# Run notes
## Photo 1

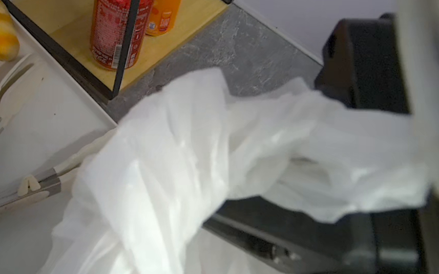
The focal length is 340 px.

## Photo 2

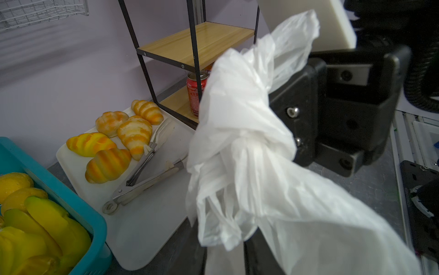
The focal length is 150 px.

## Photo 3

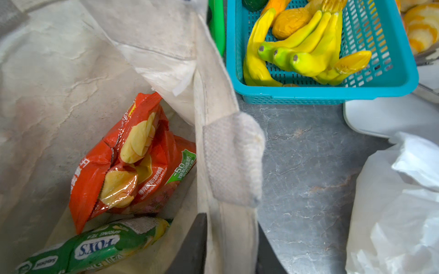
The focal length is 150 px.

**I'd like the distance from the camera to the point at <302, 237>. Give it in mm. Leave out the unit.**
260

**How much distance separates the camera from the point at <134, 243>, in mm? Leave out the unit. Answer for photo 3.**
166

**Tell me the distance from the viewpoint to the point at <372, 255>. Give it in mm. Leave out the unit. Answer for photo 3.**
177

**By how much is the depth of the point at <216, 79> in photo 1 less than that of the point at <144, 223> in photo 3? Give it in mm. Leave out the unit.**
99

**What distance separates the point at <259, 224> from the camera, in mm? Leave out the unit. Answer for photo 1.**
103

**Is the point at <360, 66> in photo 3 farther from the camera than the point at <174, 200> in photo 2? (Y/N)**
N

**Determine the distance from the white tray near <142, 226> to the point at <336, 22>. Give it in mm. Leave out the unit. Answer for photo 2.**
358

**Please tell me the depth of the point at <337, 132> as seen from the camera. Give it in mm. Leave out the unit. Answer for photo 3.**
302

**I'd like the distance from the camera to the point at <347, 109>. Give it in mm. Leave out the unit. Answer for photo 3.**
298

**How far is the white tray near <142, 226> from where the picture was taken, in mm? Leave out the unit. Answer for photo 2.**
282

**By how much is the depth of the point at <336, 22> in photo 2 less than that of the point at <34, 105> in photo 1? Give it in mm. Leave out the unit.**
280

